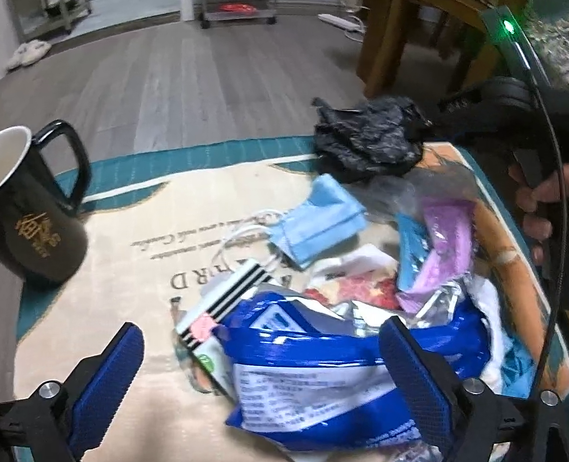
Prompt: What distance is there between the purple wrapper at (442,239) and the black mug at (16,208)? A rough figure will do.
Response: roughly 0.30 m

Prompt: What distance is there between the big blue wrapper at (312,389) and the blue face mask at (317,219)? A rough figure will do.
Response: roughly 0.14 m

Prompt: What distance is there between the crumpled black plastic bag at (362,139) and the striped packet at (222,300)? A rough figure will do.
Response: roughly 0.18 m

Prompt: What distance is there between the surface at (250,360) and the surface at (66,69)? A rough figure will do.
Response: roughly 1.40 m

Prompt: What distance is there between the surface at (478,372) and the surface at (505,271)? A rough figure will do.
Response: roughly 0.17 m

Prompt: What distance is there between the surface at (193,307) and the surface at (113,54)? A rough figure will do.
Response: roughly 1.26 m

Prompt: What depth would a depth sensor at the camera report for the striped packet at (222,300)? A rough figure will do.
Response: roughly 0.19 m

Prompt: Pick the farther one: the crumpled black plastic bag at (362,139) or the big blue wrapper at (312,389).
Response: the crumpled black plastic bag

